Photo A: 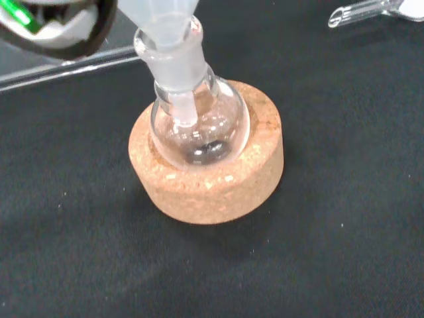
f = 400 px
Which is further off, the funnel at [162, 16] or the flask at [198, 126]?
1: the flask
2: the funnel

1

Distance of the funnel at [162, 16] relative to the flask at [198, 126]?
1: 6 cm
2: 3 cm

1

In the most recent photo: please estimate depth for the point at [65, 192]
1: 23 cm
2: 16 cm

1

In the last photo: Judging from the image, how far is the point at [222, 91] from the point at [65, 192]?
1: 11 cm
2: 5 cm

1

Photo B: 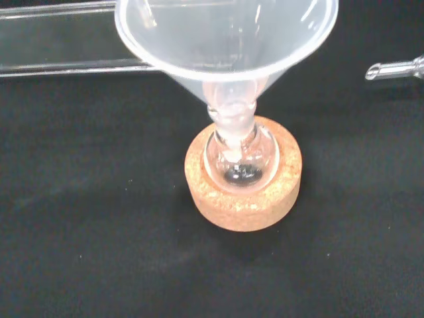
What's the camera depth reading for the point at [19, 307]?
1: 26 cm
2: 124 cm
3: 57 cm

1

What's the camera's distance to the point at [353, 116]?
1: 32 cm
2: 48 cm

1

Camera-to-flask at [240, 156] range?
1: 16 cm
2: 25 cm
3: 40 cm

2

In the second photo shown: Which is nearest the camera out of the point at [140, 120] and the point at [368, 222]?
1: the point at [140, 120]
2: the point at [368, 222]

2

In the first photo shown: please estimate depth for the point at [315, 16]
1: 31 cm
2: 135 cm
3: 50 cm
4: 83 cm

1

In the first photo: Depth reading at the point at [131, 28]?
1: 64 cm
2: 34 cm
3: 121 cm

2

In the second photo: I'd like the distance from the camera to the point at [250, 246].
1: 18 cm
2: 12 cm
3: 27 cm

3

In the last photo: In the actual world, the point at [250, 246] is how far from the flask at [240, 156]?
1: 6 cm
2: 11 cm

1

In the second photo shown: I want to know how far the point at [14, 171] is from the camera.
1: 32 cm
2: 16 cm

1

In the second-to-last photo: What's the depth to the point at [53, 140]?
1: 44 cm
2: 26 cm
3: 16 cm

2

